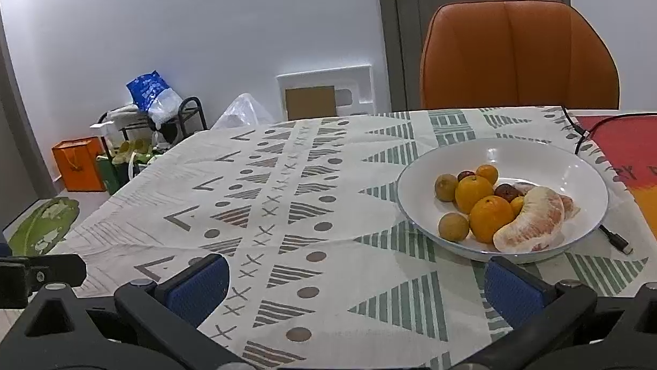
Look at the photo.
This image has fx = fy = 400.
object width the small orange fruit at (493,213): 4.1 cm
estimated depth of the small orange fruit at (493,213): 32.5 cm
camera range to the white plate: 42.0 cm
